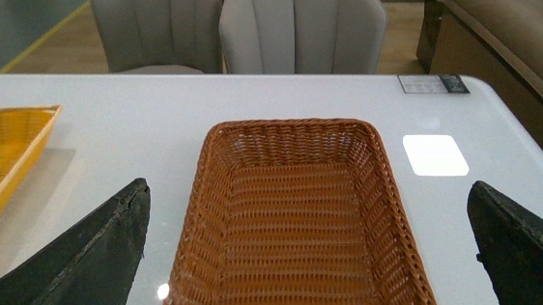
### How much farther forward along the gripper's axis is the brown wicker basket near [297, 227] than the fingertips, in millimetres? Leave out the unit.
264

